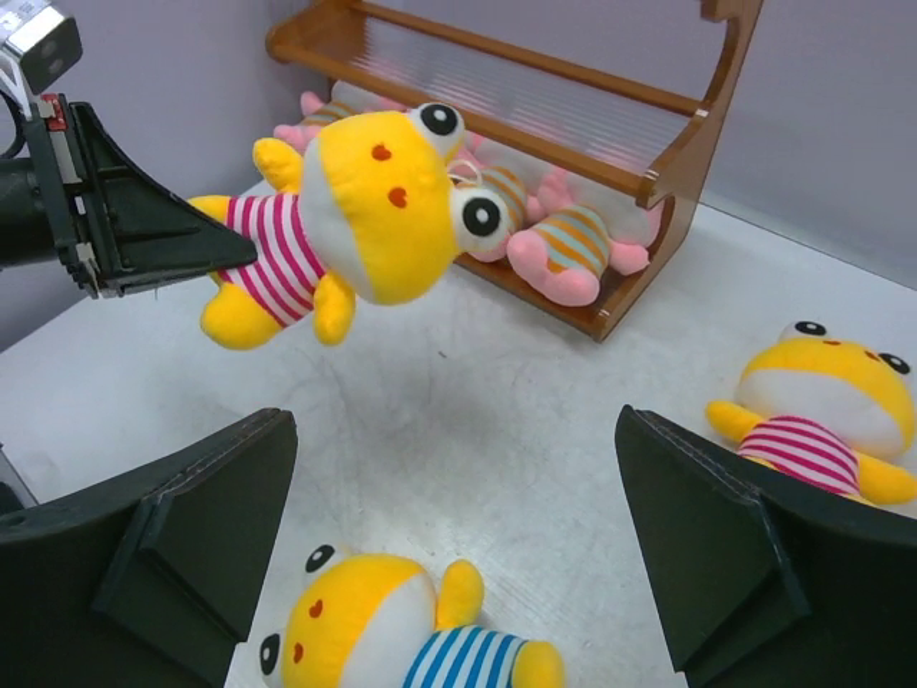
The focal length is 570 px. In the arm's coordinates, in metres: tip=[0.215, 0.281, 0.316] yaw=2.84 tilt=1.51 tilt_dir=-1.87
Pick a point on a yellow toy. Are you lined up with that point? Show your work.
Yellow toy: pixel (377, 222)
Going straight down, the gripper lands at: (498, 633)
Offset right in the picture: about -0.048 m
Offset up in the picture: about 0.165 m
Picture right, in the arm's axes = (cos(yaw), sin(yaw)) = (cos(2.84), sin(2.84)) = (-0.955, 0.297)
Picture up, in the arm's axes = (-sin(yaw), cos(yaw)) = (-0.297, -0.955)
Move = offset right * picture right + offset up * picture up = -0.048 * (-0.955, 0.297) + 0.165 * (-0.297, -0.955) = (-0.003, -0.172) m
Goal = tip + move = (0.215, 0.281) + (-0.003, -0.172) = (0.212, 0.109) m
Length of the move = sqrt((-0.003)^2 + (-0.172)^2) = 0.172 m
Lined up (within 0.02 m)? 0.172 >= 0.02, so no
